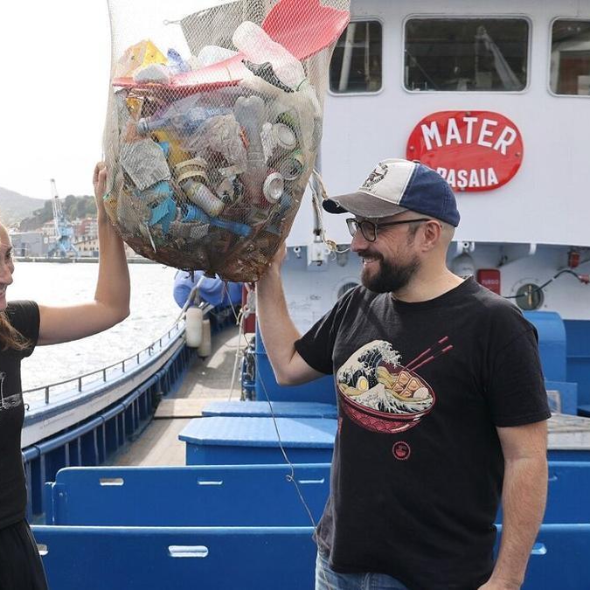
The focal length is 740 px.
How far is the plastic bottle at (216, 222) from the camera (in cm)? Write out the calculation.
Opposite edges: (183, 213), (251, 229)
Actual span ~ 20.1 cm
Span in the image = sqrt((251 - 183)**2 + (229 - 213)**2) = 70 px
Depth = focal length * actual span / span in the image = 740 * 20.1 / 70 = 212.5 cm
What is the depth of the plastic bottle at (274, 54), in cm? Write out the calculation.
Opposite edges: (236, 29), (300, 85)
Actual span ~ 25.0 cm
Span in the image = sqrt((300 - 236)**2 + (85 - 29)**2) = 85 px
Depth = focal length * actual span / span in the image = 740 * 25.0 / 85 = 217.6 cm
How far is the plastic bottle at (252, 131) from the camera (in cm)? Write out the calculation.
Opposite edges: (250, 96), (251, 178)
Actual span ~ 22.9 cm
Span in the image = sqrt((251 - 250)**2 + (178 - 96)**2) = 82 px
Depth = focal length * actual span / span in the image = 740 * 22.9 / 82 = 206.7 cm
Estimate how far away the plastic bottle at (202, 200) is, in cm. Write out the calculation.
Opposite edges: (185, 180), (219, 213)
Actual span ~ 13.3 cm
Span in the image = sqrt((219 - 185)**2 + (213 - 180)**2) = 47 px
Depth = focal length * actual span / span in the image = 740 * 13.3 / 47 = 209.4 cm
